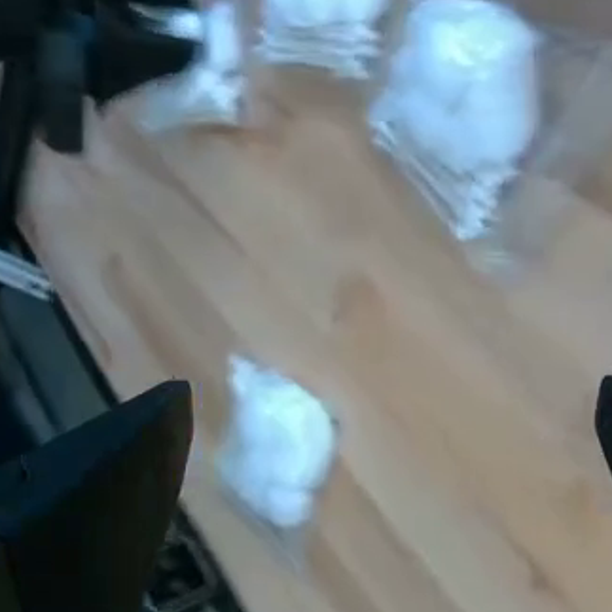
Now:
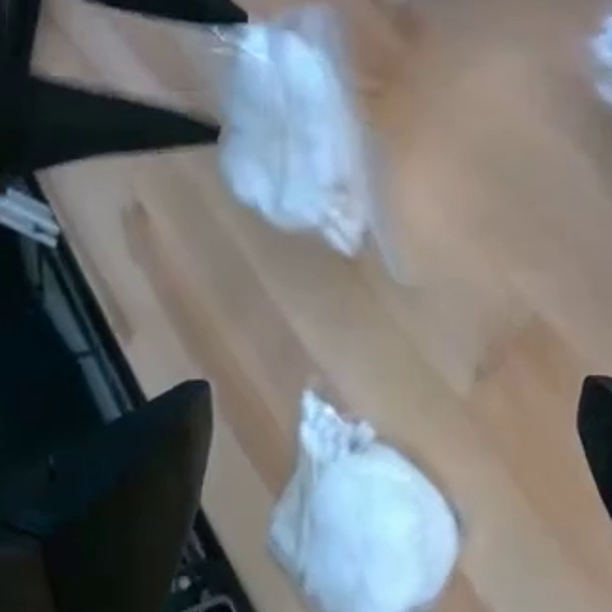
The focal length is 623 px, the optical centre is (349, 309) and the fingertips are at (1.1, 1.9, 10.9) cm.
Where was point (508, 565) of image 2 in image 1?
[369, 445]
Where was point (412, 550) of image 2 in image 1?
[303, 439]
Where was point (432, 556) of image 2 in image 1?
[317, 443]
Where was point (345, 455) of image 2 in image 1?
[258, 388]
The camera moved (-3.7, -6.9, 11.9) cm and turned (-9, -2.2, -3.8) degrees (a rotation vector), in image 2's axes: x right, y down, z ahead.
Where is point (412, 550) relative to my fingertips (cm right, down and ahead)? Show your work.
Same point in image 1: (303, 439)
Lens distortion: small
With the camera's turn undone = (303, 439) rotated by (9, 2.2, 3.8) degrees = (323, 337)
Disparity in y = 337 - 550 = -213 px
Pixels from centre = 337 - 309 = 28 px
Depth = (focal length × move down - pixels from centre × move ahead) / disparity = (623 × (-6.9) - 28 × 11.9) / (-213) = (-4298.7 - 333.2) / (-213) = -4631.9 / (-213) = 21.7 cm
Right of the camera = (x - centre x) × depth / focal length = (412 - 349) × 21.7 / 623 = 2.2 cm
Down from the camera = (y - centre y) × depth / focal length = (550 - 309) × 21.7 / 623 = 8.4 cm
Offset = (right, down, depth) - fingertips = (2.2, 8.4, 21.7) - (1.1, 1.9, 10.9) = (1.1, 6.5, 10.8) cm
Between the fingers? no
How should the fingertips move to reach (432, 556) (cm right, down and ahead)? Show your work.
Same point in image 1: (317, 443)
Lens distortion: small
With the camera's turn undone = (317, 443) rotated by (9, 2.2, 3.8) degrees = (336, 342)
Disparity in y = 342 - 556 = -214 px
Pixels from centre = 342 - 309 = 33 px
Depth = (focal length × move down - pixels from centre × move ahead) / disparity = (623 × (-6.9) - 33 × 11.9) / (-214) = (-4298.7 - 392.7) / (-214) = -4691.4 / (-214) = 21.9 cm
Right of the camera = (x - centre x) × depth / focal length = (432 - 349) × 21.9 / 623 = 2.9 cm
Down from the camera = (y - centre y) × depth / focal length = (556 - 309) × 21.9 / 623 = 8.7 cm
Offset = (right, down, depth) - fingertips = (2.9, 8.7, 21.9) - (1.1, 1.9, 10.9) = (1.8, 6.8, 11.0) cm
Between the fingers? no
